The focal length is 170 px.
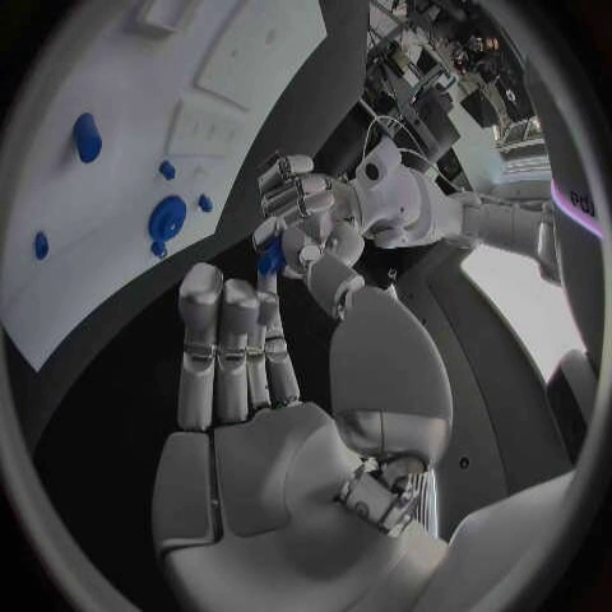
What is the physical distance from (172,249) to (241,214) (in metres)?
0.222

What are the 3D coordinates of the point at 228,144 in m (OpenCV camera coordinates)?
(-0.108, -0.194, 0.199)

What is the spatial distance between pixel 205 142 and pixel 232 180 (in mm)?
128

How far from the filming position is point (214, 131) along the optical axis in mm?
158

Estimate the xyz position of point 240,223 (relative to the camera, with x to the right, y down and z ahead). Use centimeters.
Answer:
(-17.7, -19.2, 45.9)

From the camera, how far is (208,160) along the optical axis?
0.187 meters

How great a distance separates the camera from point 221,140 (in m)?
0.181

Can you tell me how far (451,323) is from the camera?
1582 millimetres

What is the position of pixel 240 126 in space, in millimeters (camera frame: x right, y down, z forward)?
(-89, -212, 190)

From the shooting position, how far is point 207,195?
0.244 meters

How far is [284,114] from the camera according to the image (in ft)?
0.816

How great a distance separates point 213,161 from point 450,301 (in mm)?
2520

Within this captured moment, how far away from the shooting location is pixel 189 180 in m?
0.182

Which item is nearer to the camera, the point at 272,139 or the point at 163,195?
the point at 163,195

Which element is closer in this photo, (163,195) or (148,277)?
(163,195)

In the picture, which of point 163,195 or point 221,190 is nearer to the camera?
point 163,195

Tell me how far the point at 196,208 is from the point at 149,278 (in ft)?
0.434

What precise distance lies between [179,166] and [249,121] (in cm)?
12.2

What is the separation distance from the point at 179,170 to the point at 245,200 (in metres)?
0.252

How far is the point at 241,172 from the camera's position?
29.1 centimetres

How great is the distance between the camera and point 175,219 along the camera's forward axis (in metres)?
0.188
